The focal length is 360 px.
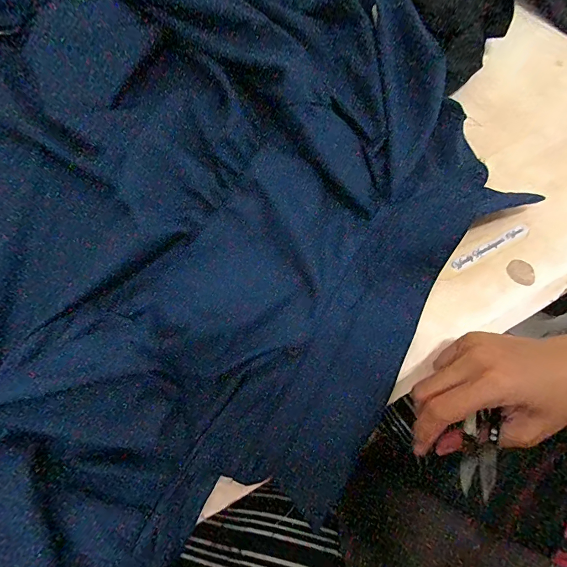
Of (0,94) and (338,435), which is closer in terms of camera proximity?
(338,435)

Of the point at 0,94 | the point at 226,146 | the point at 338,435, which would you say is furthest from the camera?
the point at 0,94

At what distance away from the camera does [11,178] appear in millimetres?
375

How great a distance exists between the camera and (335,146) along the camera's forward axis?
0.365 meters

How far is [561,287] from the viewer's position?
13.44 inches

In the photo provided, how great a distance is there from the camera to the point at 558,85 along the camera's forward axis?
43.3 cm

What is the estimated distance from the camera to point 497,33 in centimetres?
42.7

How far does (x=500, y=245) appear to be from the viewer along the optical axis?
0.359m

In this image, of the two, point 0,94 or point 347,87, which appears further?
point 0,94

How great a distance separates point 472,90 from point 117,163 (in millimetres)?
399

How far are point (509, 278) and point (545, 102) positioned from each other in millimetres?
238

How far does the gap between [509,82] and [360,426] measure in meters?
0.424

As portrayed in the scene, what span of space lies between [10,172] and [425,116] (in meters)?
0.435

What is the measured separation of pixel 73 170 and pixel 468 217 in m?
0.415

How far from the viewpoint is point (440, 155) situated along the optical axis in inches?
14.99

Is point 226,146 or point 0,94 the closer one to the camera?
point 226,146

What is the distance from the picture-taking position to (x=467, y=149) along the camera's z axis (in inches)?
15.44

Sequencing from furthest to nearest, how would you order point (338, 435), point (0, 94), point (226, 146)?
point (0, 94) > point (226, 146) > point (338, 435)

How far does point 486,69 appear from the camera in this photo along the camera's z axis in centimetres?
42.1

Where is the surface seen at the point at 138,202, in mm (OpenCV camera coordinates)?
(-143, -80, 360)

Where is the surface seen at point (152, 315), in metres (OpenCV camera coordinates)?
(-0.122, 0.030, 0.338)

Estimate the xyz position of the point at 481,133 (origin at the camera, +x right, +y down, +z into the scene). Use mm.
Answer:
(221, -167, 407)

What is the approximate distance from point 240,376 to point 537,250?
314 millimetres
